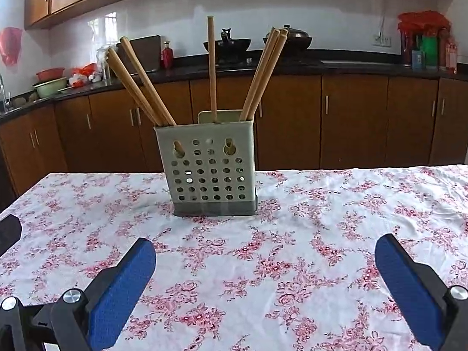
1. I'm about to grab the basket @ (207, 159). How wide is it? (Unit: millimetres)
123 mm
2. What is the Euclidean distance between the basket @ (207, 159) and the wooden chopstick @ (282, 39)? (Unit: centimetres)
17.5 cm
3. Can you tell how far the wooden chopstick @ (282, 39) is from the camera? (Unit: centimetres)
24.7 cm
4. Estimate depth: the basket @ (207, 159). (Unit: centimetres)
33.5 cm
